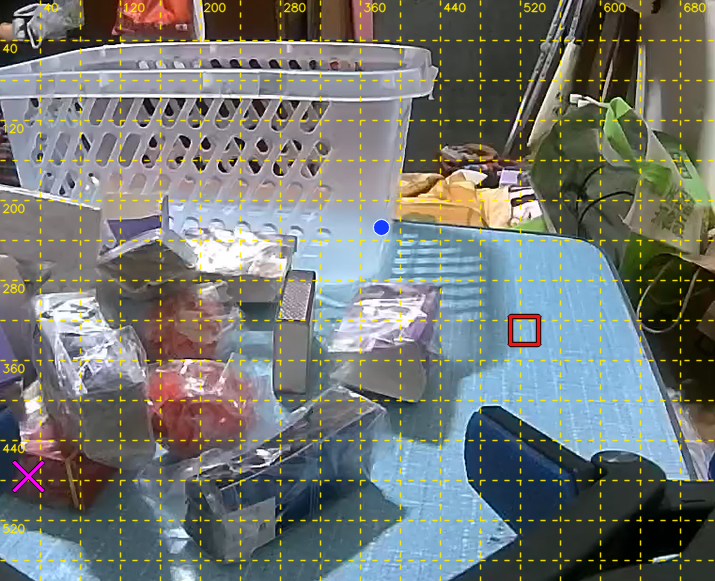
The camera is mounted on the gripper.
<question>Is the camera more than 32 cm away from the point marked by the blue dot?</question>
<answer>yes</answer>
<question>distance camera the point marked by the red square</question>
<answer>38.6 cm</answer>
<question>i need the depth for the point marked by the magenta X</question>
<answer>23.3 cm</answer>
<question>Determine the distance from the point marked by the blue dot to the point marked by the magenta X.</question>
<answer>25.9 cm</answer>
